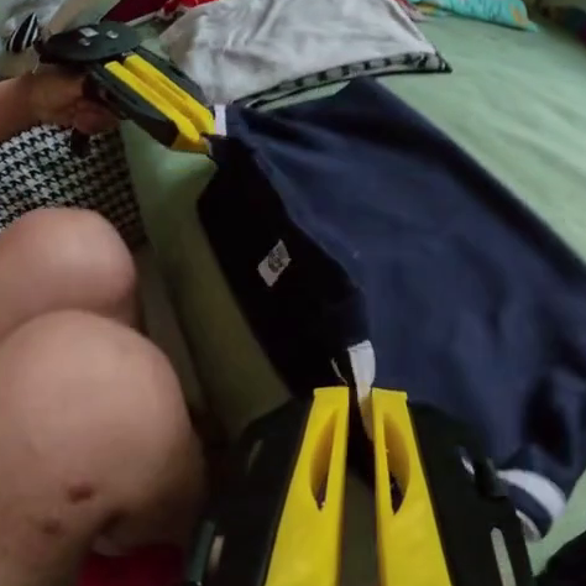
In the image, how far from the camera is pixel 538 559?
0.432 ft

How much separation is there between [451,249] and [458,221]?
0.125ft

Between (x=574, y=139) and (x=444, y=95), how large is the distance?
21.2 cm

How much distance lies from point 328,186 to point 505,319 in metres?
0.202

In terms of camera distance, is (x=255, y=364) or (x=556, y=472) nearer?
(x=556, y=472)

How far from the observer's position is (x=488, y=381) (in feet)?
0.671

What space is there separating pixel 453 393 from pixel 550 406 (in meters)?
0.071

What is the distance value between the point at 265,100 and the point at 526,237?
0.387 meters

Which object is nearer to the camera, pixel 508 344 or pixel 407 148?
pixel 508 344

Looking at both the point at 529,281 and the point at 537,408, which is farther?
the point at 529,281

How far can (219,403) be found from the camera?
0.271 m

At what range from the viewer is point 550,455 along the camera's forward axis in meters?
0.161

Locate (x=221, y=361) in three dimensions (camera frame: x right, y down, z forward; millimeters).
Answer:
(-59, 53, 282)

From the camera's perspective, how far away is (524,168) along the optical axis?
1.178ft

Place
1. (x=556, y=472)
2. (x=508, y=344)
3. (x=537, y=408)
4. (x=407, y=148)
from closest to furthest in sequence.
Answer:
(x=556, y=472), (x=537, y=408), (x=508, y=344), (x=407, y=148)

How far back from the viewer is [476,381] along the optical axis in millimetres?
205

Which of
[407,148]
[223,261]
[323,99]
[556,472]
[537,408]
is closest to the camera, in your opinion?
[556,472]

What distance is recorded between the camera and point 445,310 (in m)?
0.244

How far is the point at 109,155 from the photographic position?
74.5cm

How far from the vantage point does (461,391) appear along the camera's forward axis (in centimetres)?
20.3

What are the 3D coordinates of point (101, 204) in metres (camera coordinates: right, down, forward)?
(-0.475, -0.242, 0.824)

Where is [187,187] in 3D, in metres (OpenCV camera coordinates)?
(-0.124, -0.126, 0.405)

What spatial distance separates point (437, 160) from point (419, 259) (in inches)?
5.79
